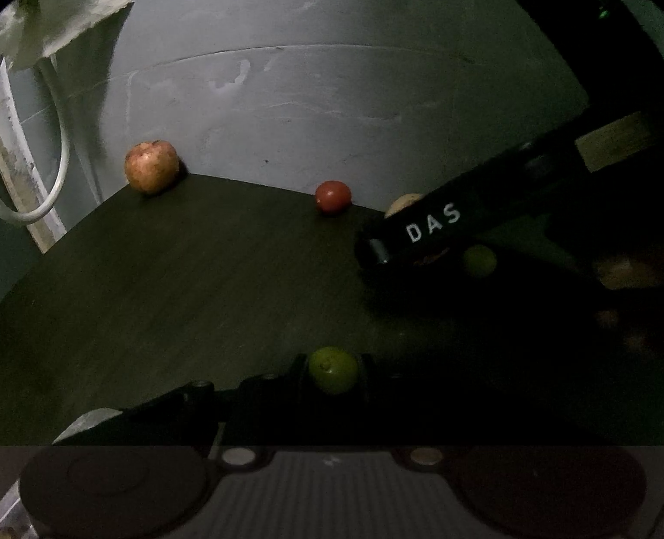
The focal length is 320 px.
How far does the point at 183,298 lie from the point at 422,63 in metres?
0.23

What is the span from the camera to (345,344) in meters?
0.18

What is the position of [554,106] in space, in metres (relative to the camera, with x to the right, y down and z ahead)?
(0.151, -0.114, 0.159)

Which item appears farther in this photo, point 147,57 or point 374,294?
point 147,57

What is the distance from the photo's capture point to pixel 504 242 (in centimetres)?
24.5

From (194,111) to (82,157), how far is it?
0.35 meters

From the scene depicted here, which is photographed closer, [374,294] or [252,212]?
[374,294]

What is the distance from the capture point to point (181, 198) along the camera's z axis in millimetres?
304

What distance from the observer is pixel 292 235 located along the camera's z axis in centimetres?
25.3

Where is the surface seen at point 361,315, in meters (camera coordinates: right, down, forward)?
(0.018, 0.029, 0.197)

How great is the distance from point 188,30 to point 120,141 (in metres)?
0.22

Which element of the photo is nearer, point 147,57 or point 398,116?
point 398,116

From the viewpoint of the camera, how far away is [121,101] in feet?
1.01

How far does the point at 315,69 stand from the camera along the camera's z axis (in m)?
0.22

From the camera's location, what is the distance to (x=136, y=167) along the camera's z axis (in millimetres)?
280

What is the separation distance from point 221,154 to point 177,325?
20.0 cm

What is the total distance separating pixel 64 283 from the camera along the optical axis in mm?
217

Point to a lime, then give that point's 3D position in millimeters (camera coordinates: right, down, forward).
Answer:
(333, 370), at (0, 45, 138)
